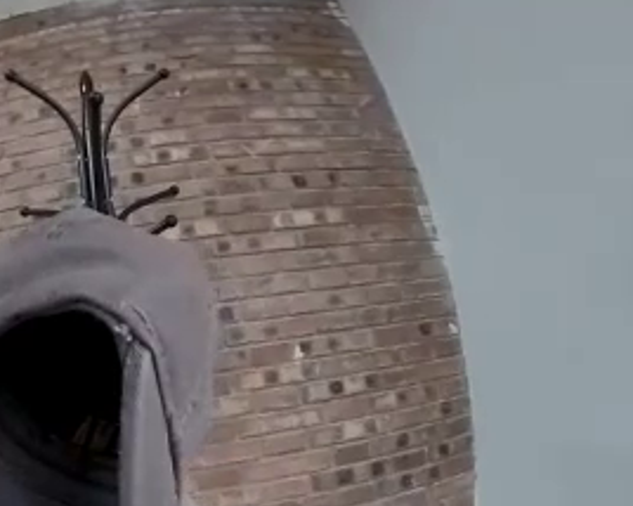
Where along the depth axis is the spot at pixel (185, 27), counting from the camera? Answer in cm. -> approx. 117.1 cm
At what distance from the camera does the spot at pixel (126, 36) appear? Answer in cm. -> approx. 107.9 cm
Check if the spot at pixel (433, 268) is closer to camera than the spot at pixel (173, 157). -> no
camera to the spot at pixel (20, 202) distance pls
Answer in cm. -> approx. 77.0 cm
